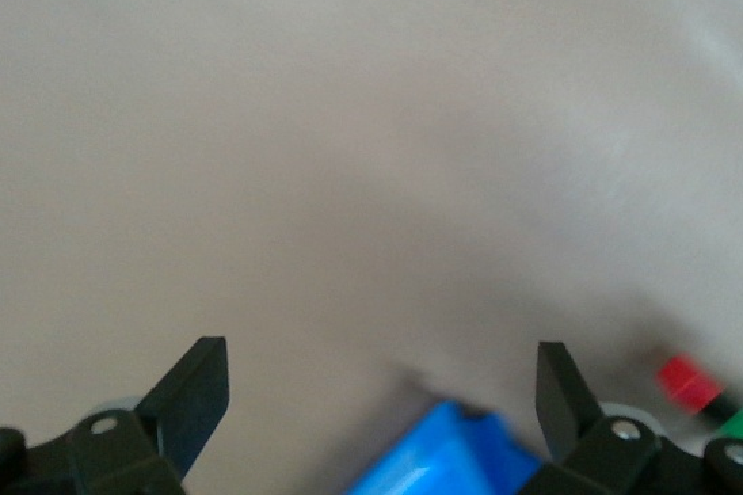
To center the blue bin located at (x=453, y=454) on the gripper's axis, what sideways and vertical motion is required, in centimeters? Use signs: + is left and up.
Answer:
[-4.3, -21.6]
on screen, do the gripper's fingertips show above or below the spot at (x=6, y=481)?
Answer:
above
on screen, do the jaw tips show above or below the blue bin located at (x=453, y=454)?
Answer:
above
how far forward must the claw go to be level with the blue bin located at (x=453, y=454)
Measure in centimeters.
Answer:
29.0
